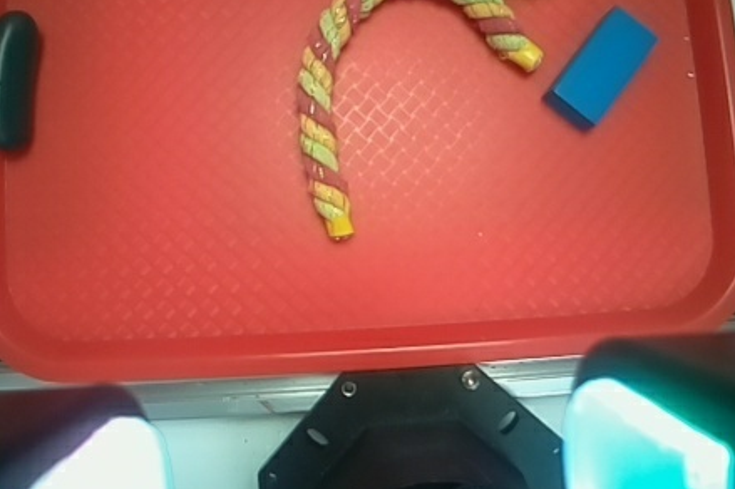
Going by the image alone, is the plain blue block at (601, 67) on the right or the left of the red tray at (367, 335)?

Right

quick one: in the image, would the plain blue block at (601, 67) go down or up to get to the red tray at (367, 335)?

Down

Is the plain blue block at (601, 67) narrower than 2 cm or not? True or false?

False

